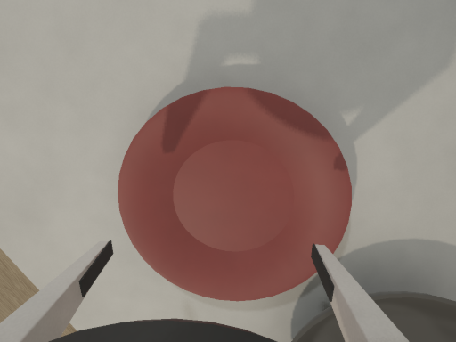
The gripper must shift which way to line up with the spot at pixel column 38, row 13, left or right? Left.
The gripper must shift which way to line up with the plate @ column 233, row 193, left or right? Right.
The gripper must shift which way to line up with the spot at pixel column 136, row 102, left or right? Left.
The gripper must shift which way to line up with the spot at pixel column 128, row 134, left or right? Left.
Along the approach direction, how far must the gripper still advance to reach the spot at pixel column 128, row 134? 6.3 cm.
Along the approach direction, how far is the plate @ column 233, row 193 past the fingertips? 5.5 cm.
